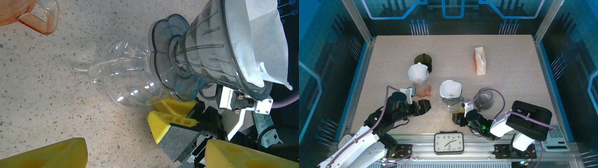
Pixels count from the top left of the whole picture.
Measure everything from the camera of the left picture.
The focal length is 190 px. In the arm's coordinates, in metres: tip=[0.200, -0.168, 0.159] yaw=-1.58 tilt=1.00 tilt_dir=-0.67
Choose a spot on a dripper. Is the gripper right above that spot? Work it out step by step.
Dripper: pixel (212, 49)
Spot straight below the gripper: (47, 137)
Error right in the picture ≈ 0.056 m
Error up in the picture ≈ 0.066 m
Picture right, in the arm's axes = (cos(yaw), sin(yaw)) = (cos(-1.58), sin(-1.58)) = (-0.009, -1.000)
Picture up, in the arm's axes = (-sin(yaw), cos(yaw)) = (1.000, -0.009)
Move = error right · picture right + error up · picture up = 0.056 · (-0.009, -1.000) + 0.066 · (1.000, -0.009) = (0.065, -0.057) m
Target = tip + move = (0.200, -0.168) + (0.065, -0.057) = (0.265, -0.225) m
Length of the move = √(0.065² + (-0.057)²) = 0.086 m
Lined up (within 0.02 m)? 0.086 ≥ 0.02, so no
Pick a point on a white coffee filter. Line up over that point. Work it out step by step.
White coffee filter: pixel (261, 24)
Spot straight below the gripper: (47, 137)
Error right in the picture ≈ 0.109 m
Error up in the picture ≈ 0.098 m
Picture right, in the arm's axes = (cos(yaw), sin(yaw)) = (cos(-1.58), sin(-1.58)) = (-0.009, -1.000)
Picture up, in the arm's axes = (-sin(yaw), cos(yaw)) = (1.000, -0.009)
Move = error right · picture right + error up · picture up = 0.109 · (-0.009, -1.000) + 0.098 · (1.000, -0.009) = (0.097, -0.110) m
Target = tip + move = (0.200, -0.168) + (0.097, -0.110) = (0.297, -0.278) m
Length of the move = √(0.097² + (-0.110)²) = 0.147 m
Lined up to begin with (within 0.02 m)? 0.147 ≥ 0.02, so no
